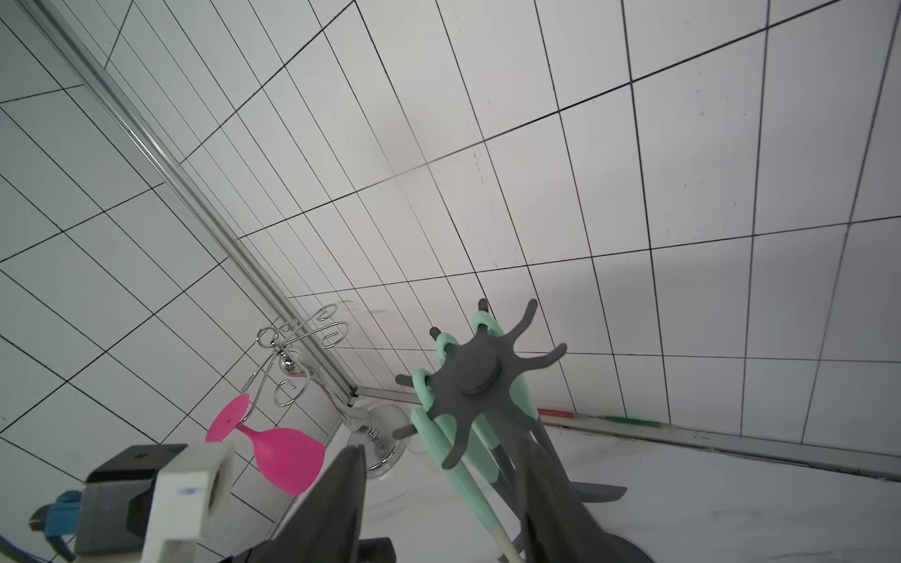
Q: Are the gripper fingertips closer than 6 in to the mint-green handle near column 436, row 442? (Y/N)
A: Y
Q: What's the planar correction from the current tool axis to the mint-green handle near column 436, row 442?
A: 0.1 in to the left; 2.1 in down
